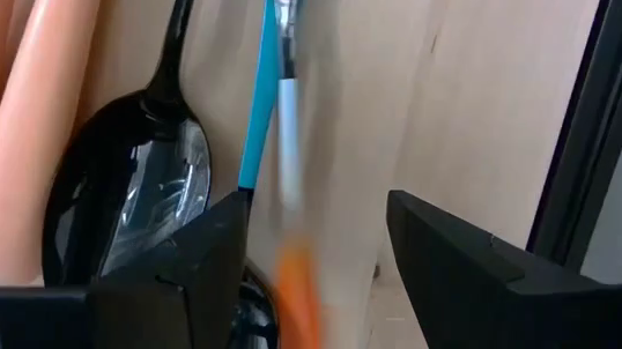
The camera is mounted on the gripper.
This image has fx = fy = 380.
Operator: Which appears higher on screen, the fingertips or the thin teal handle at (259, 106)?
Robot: The thin teal handle at (259, 106).
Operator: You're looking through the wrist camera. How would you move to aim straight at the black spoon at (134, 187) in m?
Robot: Left: 0.056 m / up: 0.004 m.
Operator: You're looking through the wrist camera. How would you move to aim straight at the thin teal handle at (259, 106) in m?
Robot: Left: 0.018 m / up: 0.027 m.
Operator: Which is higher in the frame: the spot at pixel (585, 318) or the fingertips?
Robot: The fingertips.
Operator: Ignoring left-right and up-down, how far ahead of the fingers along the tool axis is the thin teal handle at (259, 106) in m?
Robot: 0.014 m.
